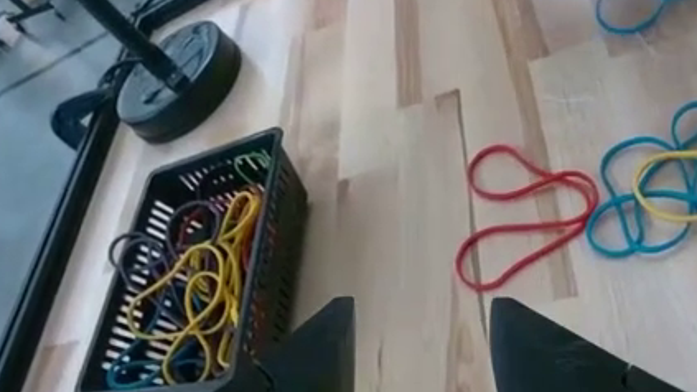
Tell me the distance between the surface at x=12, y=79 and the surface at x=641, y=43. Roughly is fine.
About 410 cm apart.

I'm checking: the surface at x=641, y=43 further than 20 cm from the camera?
Yes.

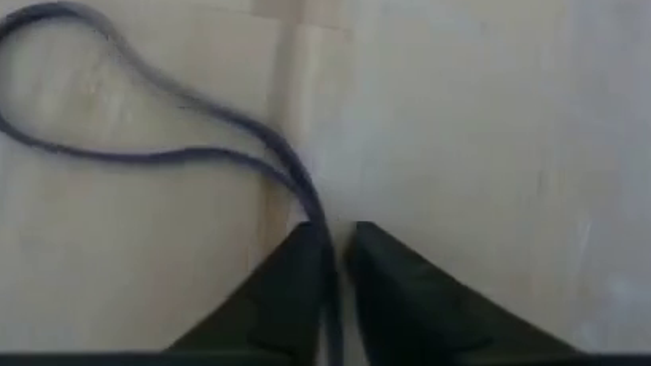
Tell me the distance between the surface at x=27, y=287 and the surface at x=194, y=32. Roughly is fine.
About 6 cm apart.

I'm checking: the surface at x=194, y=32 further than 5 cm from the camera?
Yes.

